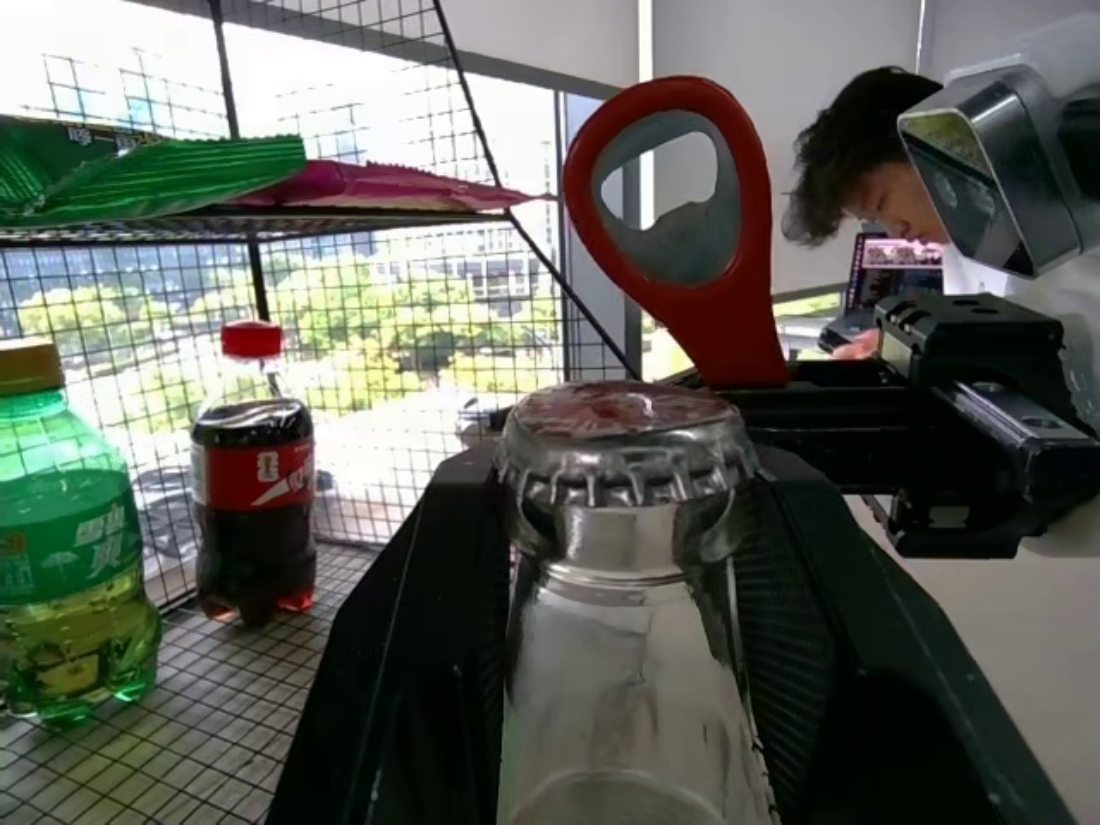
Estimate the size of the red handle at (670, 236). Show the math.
Physical span ≈ 4.5 cm
Endpoints: (656, 80), (681, 344)
Span in the image = √((681 − 656)² + (344 − 80)²) = 265 px
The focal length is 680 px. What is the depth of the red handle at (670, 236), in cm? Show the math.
Distance = focal length × physical span ÷ span in the image = 680 × 4.5 ÷ 265 = 11.5 cm
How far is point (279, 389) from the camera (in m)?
0.37
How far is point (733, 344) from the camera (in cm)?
12.6
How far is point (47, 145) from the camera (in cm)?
14.1
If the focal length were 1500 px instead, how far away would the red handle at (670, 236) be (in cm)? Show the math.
Distance = focal length × physical span ÷ span in the image = 1500 × 4.5 ÷ 265 = 25.5 cm
